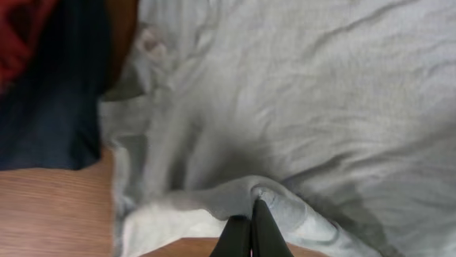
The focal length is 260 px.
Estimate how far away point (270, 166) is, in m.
0.243
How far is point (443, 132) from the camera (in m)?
0.271
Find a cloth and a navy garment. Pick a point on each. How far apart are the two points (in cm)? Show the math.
Cloth: pixel (319, 85), depth ≈ 25.2 cm
Navy garment: pixel (50, 135), depth ≈ 17.4 cm
Difference across the image ≈ 20.9 cm
Depth difference = 25.2 − 17.4 = 7.8 cm
Total distance = √(difference across the image² + depth difference²) = √(20.9² + 7.8²) = 22.3 cm
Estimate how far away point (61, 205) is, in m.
0.217
